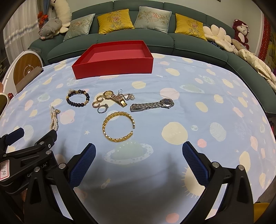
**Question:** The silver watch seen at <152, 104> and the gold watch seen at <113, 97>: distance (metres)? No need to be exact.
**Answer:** 0.09 metres

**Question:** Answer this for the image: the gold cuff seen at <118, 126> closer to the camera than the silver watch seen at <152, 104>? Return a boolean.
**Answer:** True

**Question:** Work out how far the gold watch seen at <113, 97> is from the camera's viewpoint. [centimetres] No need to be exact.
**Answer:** 23 centimetres

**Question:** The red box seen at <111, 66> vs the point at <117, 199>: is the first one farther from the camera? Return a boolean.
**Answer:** True

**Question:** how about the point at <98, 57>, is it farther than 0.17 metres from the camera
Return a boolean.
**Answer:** True

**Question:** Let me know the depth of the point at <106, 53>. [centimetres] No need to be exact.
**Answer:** 41 centimetres

